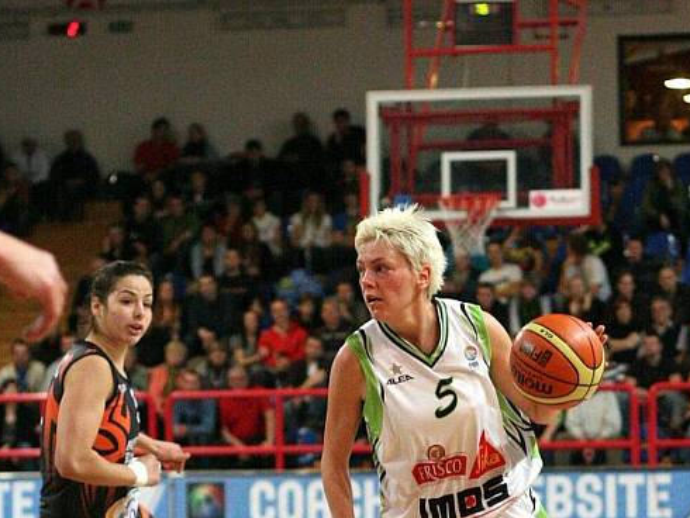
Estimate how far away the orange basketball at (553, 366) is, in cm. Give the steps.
Edges: (511, 360), (606, 360)
Physical size ~ 30.3 cm
Size in pixels = 606 - 511 = 95 px
Focal length ~ 1780 px
Depth = focal length * physical size / size in pixels = 1780 * 30.3 / 95 = 567.7 cm
